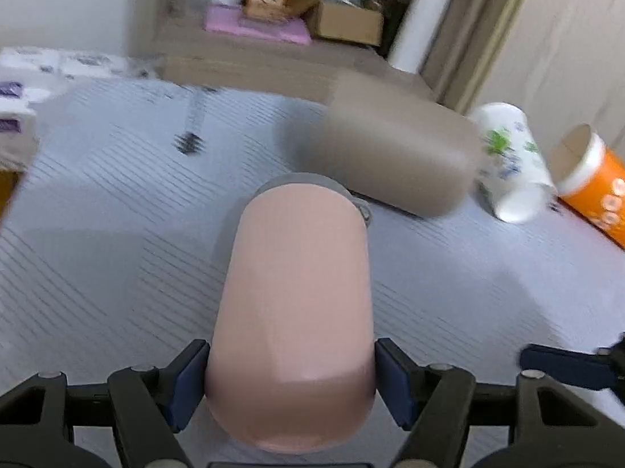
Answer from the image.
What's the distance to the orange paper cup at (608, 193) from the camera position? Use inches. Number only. 12.5
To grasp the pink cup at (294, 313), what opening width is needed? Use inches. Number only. 2.1
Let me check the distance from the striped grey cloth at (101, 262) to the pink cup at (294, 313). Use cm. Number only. 12.5
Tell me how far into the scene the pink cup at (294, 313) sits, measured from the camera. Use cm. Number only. 13.0
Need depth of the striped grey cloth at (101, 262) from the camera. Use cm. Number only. 20.6
